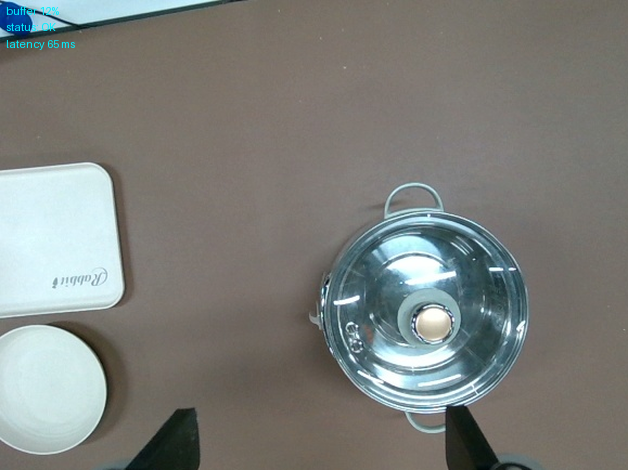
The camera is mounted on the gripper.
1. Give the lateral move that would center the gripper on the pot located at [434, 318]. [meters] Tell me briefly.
Approximately 0.103 m to the right.
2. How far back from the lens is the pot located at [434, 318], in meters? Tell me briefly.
It's about 0.445 m away.
